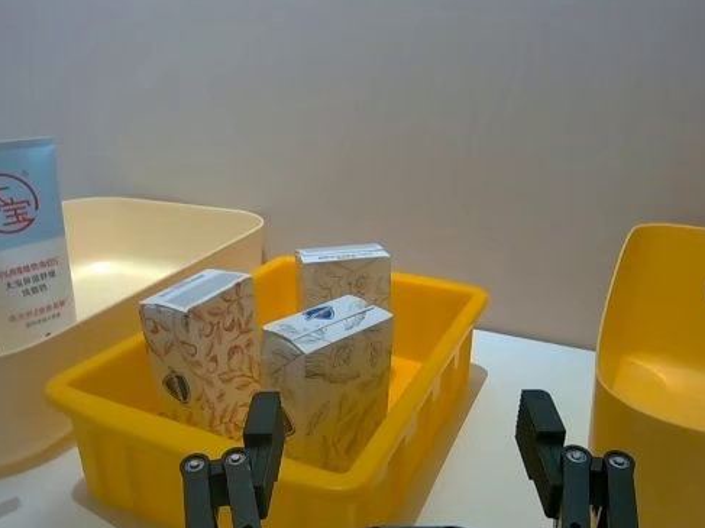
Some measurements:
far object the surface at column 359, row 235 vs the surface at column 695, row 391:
the surface at column 359, row 235
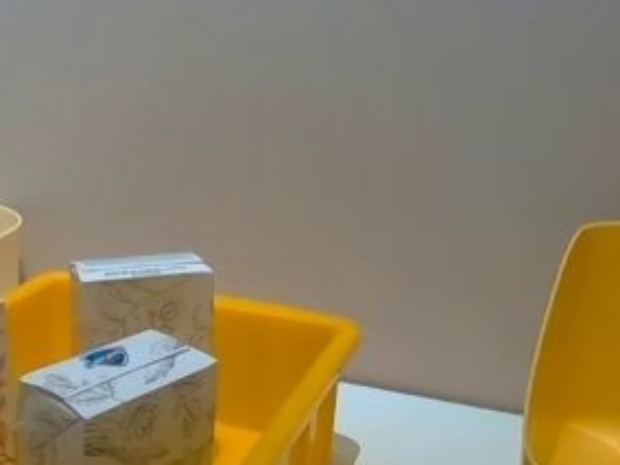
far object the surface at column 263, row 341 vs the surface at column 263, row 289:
the surface at column 263, row 289
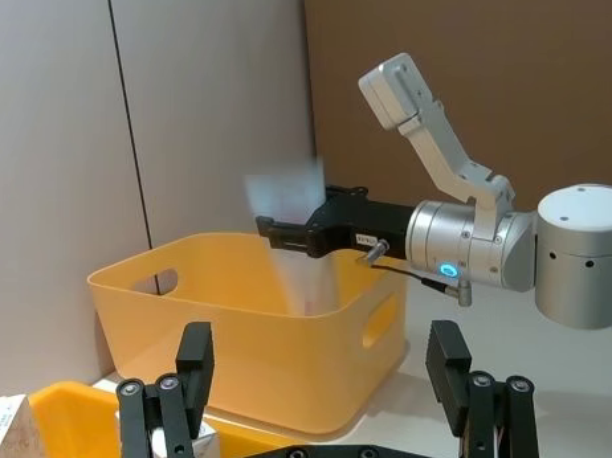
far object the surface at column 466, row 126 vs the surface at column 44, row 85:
the surface at column 466, row 126
